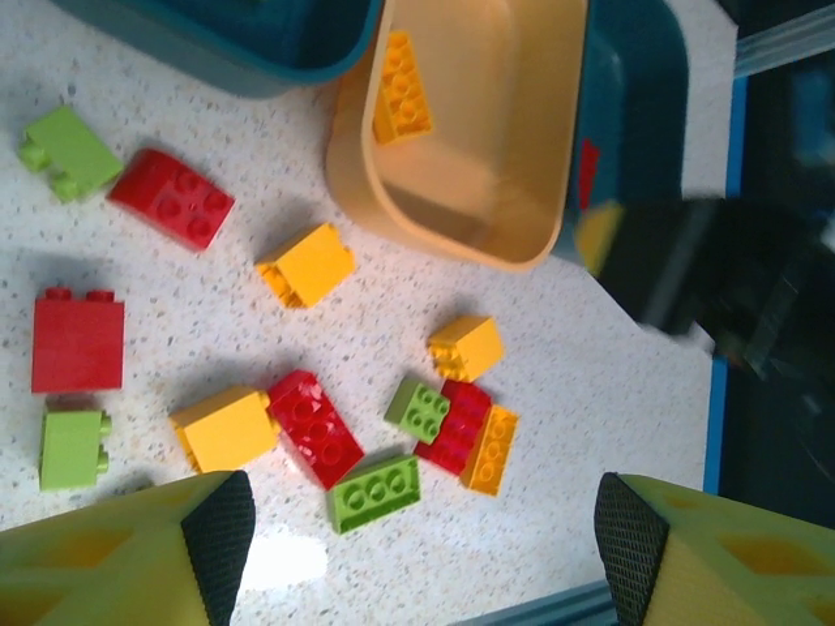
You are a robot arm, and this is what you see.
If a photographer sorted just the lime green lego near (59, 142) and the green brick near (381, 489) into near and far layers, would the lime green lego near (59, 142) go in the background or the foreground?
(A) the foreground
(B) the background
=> A
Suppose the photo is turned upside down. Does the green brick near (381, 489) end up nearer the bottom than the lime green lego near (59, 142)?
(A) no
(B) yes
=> A
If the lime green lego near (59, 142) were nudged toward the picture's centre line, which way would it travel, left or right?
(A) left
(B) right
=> B
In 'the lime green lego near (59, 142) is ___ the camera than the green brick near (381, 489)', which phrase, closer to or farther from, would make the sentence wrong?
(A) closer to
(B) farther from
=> B
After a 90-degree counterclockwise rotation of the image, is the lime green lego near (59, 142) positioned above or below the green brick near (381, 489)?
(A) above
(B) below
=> B
